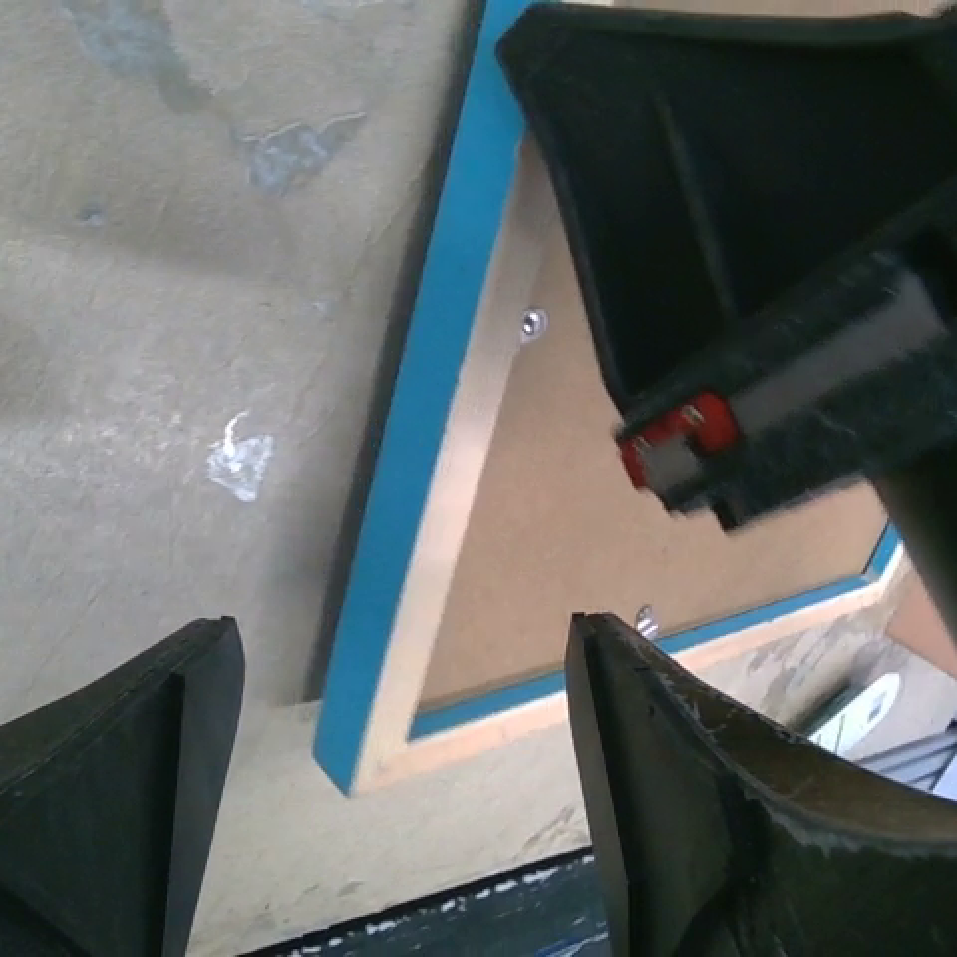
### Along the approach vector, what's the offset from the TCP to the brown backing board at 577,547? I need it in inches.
3.3 inches

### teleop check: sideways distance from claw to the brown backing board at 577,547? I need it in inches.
right: 1.8 inches

